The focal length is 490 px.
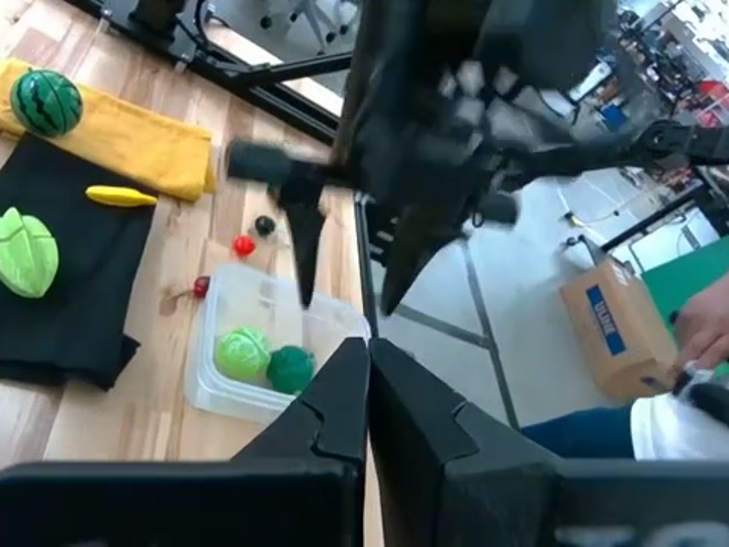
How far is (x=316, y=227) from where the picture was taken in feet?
0.95

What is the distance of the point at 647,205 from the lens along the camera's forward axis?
4.29 meters

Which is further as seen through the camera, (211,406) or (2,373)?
(211,406)

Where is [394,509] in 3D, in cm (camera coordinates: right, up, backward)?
(0.5, -3.9, -8.1)

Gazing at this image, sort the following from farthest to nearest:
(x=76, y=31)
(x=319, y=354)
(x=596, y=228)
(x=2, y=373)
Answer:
(x=596, y=228), (x=76, y=31), (x=319, y=354), (x=2, y=373)

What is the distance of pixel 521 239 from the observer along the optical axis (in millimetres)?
3419

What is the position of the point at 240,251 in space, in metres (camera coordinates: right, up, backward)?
(-0.143, 0.025, -0.559)

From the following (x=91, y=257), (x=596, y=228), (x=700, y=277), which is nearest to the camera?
(x=91, y=257)

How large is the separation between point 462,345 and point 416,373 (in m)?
2.29

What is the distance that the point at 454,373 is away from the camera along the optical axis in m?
2.15

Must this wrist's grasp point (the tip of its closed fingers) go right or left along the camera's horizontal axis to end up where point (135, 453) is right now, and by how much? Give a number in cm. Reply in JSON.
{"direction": "left", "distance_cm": 18.6}

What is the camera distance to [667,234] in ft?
11.97

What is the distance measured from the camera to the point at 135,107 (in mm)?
576

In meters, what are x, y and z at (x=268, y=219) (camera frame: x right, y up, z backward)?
(-0.120, 0.067, -0.603)

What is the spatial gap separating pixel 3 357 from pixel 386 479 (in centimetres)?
37.8

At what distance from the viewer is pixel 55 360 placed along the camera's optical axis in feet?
1.17

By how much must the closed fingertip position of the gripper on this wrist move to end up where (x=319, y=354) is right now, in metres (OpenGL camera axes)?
(-0.050, -0.065, -0.405)

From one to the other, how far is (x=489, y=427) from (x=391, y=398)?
18 millimetres

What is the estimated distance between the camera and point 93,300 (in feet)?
1.34

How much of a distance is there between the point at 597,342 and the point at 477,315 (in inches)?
36.61

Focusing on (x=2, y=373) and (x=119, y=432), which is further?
(x=119, y=432)

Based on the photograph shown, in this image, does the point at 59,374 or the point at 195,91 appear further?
the point at 195,91

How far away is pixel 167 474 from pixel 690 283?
365.7 cm

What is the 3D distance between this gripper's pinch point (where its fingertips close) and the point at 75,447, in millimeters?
349

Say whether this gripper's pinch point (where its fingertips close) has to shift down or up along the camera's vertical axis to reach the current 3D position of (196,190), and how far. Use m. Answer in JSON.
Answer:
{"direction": "up", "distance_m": 0.116}

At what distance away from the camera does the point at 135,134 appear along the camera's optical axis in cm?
55.7

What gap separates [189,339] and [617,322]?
9.673ft
